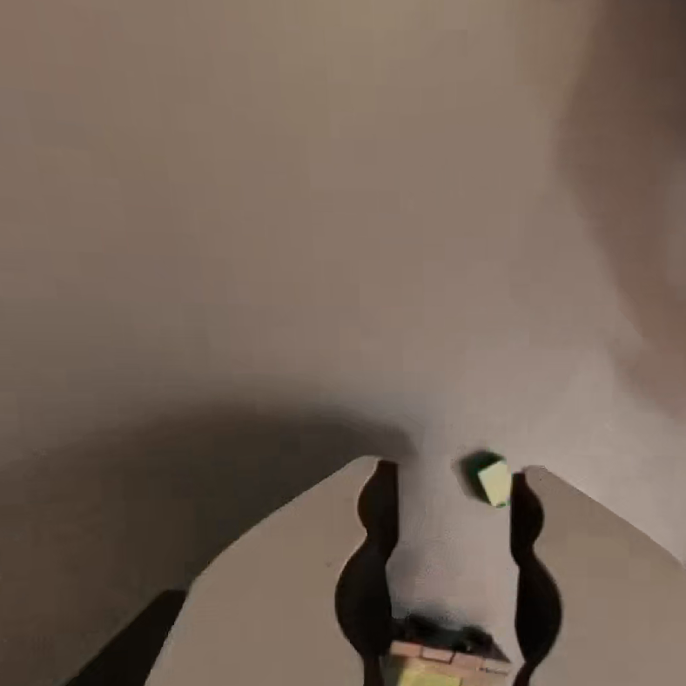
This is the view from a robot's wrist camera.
> What is the true 3D distance from pixel (x=243, y=453) to pixel (x=468, y=436)?
About 2.1 inches.
> How far from the camera would you say pixel (x=468, y=436) is?
Roughly 6.8 inches.
> Distance of pixel (x=553, y=462) relative to pixel (x=463, y=116)?
About 3.3 inches apart.
> What distance is pixel (x=341, y=260) from the camera at?
That's 6.6 inches.
